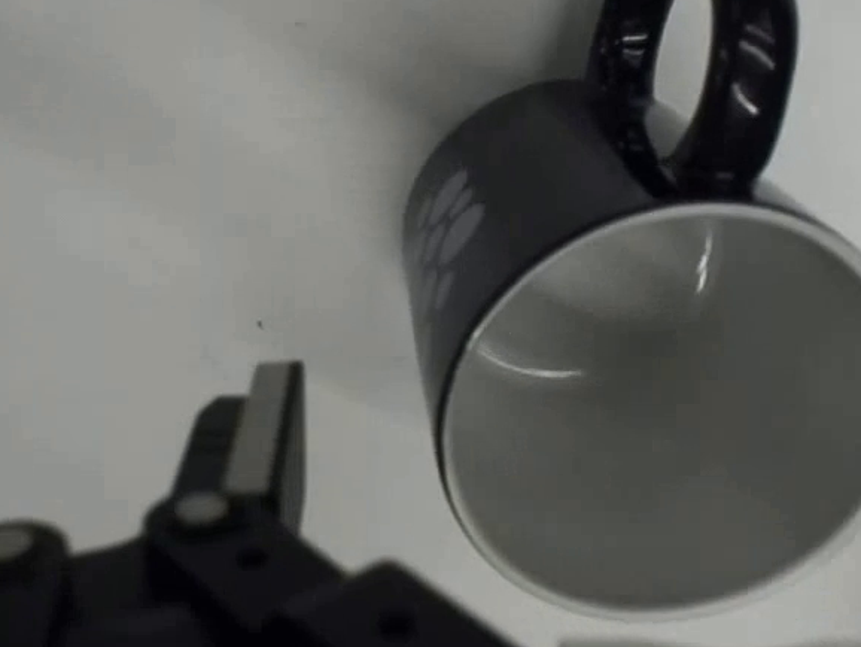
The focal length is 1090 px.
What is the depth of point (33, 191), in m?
0.264
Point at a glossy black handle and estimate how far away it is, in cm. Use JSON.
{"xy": [718, 158], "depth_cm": 18.4}
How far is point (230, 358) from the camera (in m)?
0.284
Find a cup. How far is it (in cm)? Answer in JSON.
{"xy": [665, 345], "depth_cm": 28.2}
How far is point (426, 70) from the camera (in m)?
0.261
